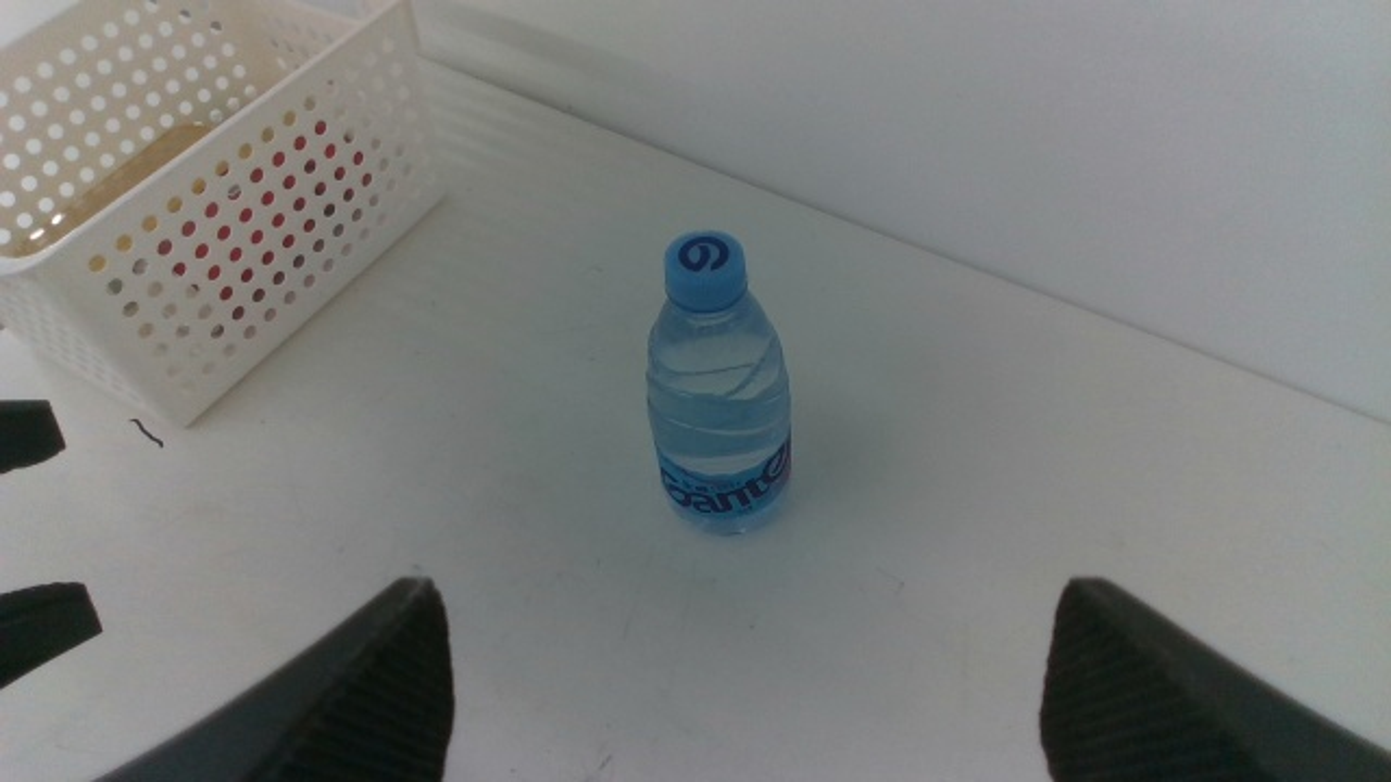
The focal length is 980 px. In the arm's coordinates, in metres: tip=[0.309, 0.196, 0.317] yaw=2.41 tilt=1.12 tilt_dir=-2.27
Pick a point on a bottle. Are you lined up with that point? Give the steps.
Bottle: pixel (722, 413)
Going straight down, the gripper lands: below the picture
Gap right in the picture ~ -0.006 m
Gap up in the picture ~ 0.219 m
Picture right, in the arm's axes = (cos(yaw), sin(yaw)) = (cos(2.41), sin(2.41)) = (-0.744, 0.668)
Picture up, in the arm's axes = (-sin(yaw), cos(yaw)) = (-0.668, -0.744)
Move = gap right * picture right + gap up * picture up = -0.006 * (-0.744, 0.668) + 0.219 * (-0.668, -0.744) = (-0.142, -0.167) m
Target = tip + move = (0.309, 0.196) + (-0.142, -0.167) = (0.167, 0.029) m
Length of the move = sqrt((-0.142)**2 + (-0.167)**2) = 0.219 m
Lined up (within 0.02 m)? 0.219 >= 0.02, so no
